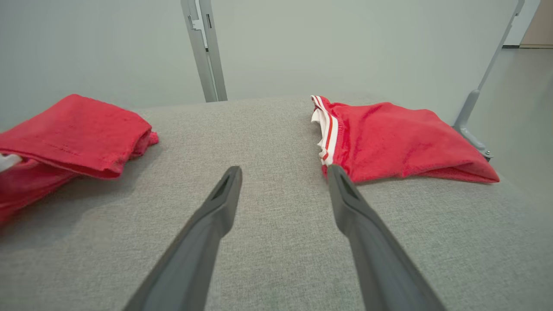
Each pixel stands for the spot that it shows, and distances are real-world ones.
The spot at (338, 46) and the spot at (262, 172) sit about 0.606 m from each other.
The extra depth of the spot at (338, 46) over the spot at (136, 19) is 0.106 m.
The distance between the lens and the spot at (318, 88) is 0.760 m.
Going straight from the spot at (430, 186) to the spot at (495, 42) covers 0.863 m.
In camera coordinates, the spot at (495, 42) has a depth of 0.693 m.
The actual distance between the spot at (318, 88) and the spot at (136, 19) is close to 0.589 m.
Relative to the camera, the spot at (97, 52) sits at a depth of 0.606 m.
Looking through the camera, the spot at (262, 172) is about 0.251 m away.
